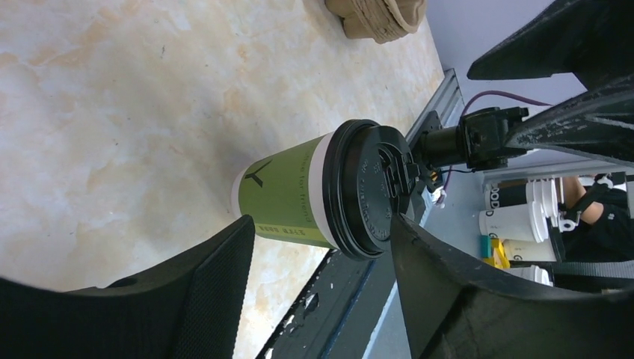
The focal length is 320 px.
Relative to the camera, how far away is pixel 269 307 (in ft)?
0.90

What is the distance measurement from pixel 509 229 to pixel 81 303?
2.730 ft

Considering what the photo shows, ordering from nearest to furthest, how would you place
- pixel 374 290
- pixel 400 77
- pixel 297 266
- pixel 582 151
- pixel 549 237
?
pixel 582 151 < pixel 297 266 < pixel 374 290 < pixel 400 77 < pixel 549 237

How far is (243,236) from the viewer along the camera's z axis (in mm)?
128

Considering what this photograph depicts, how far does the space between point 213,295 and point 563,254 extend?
911mm

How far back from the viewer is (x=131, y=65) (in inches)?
8.26

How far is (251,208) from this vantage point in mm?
233

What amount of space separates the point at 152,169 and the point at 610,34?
0.30 metres

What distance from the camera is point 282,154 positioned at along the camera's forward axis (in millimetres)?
229

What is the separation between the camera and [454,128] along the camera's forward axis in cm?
51.2

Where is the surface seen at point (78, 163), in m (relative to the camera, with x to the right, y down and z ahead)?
(-0.139, -0.009, 0.182)

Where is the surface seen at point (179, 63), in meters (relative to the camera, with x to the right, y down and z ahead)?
(-0.105, -0.085, 0.236)

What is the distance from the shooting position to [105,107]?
195 millimetres

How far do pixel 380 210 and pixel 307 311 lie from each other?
0.535ft

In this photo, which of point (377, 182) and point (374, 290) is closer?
point (377, 182)

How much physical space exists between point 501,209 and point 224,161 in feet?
2.34

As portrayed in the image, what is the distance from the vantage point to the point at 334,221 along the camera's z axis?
0.18m

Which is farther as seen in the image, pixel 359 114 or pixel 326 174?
pixel 359 114

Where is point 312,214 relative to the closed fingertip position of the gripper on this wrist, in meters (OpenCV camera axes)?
(-0.005, 0.000, 0.036)

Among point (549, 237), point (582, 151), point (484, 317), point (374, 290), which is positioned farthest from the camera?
point (549, 237)

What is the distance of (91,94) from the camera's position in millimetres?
190

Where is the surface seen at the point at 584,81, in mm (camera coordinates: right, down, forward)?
(173, -64, 211)

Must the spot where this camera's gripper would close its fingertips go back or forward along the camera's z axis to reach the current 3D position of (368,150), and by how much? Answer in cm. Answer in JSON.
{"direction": "forward", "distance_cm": 3.7}

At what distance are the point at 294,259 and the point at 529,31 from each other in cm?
24.8

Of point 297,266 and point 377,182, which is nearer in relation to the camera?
point 377,182

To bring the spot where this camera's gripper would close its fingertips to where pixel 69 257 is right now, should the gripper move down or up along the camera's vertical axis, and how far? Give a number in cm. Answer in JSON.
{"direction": "down", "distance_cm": 2.3}

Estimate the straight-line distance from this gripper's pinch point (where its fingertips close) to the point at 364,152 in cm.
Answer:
5.3
